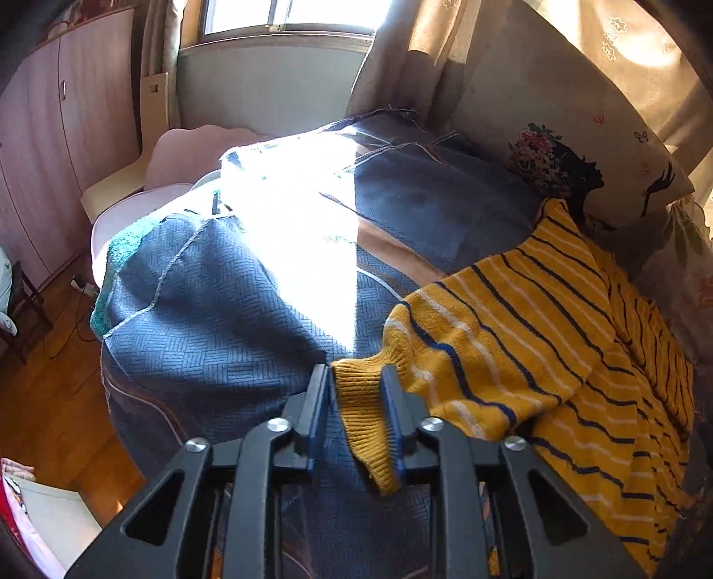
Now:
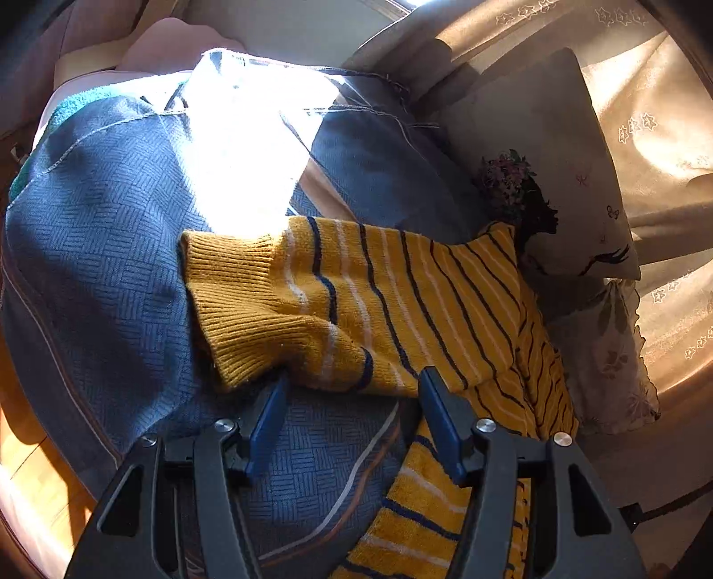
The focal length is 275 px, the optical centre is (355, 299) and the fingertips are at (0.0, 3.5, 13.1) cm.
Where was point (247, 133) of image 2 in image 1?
[295, 217]
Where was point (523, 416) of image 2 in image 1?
[635, 383]
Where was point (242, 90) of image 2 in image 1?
[270, 179]
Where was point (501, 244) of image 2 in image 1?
[561, 221]
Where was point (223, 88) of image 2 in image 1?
[254, 182]
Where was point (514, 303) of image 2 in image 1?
[594, 274]
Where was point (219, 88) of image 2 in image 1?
[250, 184]
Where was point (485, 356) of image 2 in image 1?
[591, 343]
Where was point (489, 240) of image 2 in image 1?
[550, 222]
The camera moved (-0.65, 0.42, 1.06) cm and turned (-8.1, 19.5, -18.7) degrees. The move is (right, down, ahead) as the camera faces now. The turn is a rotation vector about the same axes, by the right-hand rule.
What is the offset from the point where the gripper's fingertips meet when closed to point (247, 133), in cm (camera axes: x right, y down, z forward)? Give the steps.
Match in image 1: (295, 217)
Lens distortion: too large to triangulate
Depth ≈ 14.8 cm
Right of the camera ≈ -7.1 cm
Down from the camera ≈ -11.0 cm
From the fingertips = (right, down, depth) - fingertips = (-7.1, -11.0, 14.8) - (0.0, 3.5, 13.1) = (-7.1, -14.5, 1.7) cm
If I closed now, would that point be between the fingertips? no
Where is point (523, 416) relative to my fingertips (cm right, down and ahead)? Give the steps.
Match in image 1: (635, 383)
Lens distortion: too large to triangulate
Depth ≈ 22.6 cm
Right of the camera ≈ 17.4 cm
Down from the camera ≈ 12.2 cm
From the fingertips = (right, down, depth) - fingertips = (17.4, 12.2, 22.6) - (0.0, 3.5, 13.1) = (17.4, 8.7, 9.5) cm
If I closed now, would that point be between the fingertips? no
